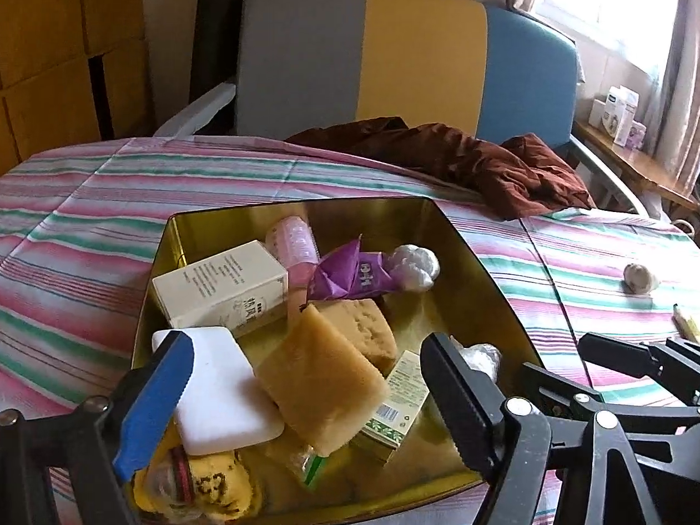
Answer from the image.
How wide is the white box at 238,289, for grasping purposes in centimetres? Say it as you would aloud.
=> seven centimetres
